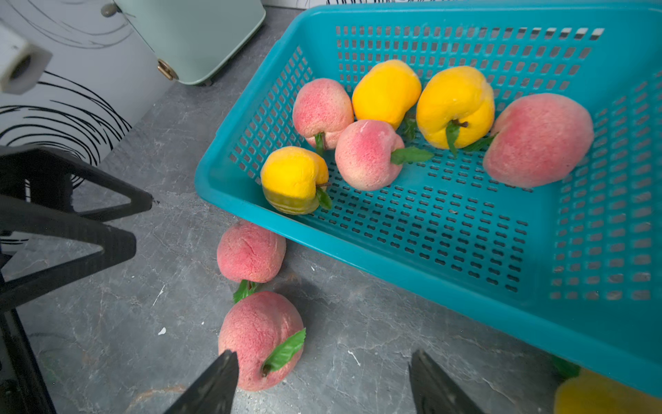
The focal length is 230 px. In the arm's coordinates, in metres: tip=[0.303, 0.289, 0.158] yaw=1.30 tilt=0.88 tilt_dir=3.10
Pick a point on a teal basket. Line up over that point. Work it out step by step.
Teal basket: pixel (543, 260)
Where the gripper would land: (366, 321)
Gap right in the picture ≈ 0.162 m
Gap up in the picture ≈ 0.050 m
Picture right, in the arm's axes = (cos(yaw), sin(yaw)) = (cos(1.30), sin(1.30)) = (0.267, 0.964)
Picture up, in the arm's axes = (-sin(yaw), cos(yaw)) = (-0.964, 0.267)
Move = gap right × picture right + gap up × picture up = 0.162 × (0.267, 0.964) + 0.050 × (-0.964, 0.267) = (-0.005, 0.170) m
Goal = tip + move = (0.303, 0.289) + (-0.005, 0.170) = (0.298, 0.459) m
Distance to move = √((-0.005)² + 0.170²) = 0.170 m
Lined up to begin with (within 0.02 m)? 0.170 ≥ 0.02, so no
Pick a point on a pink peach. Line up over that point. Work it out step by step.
Pink peach: pixel (543, 127)
Where the gripper would land: (366, 321)
Gap right in the picture ≈ 0.160 m
Gap up in the picture ≈ 0.142 m
Picture right, in the arm's axes = (cos(yaw), sin(yaw)) = (cos(1.30), sin(1.30)) = (0.267, 0.964)
Picture up, in the arm's axes = (-sin(yaw), cos(yaw)) = (-0.964, 0.267)
Move = gap right × picture right + gap up × picture up = 0.160 × (0.267, 0.964) + 0.142 × (-0.964, 0.267) = (-0.094, 0.192) m
Goal = tip + move = (0.303, 0.289) + (-0.094, 0.192) = (0.209, 0.481) m
Distance to move = √((-0.094)² + 0.192²) = 0.214 m
Lined up to begin with (within 0.02 m)? 0.214 ≥ 0.02, so no
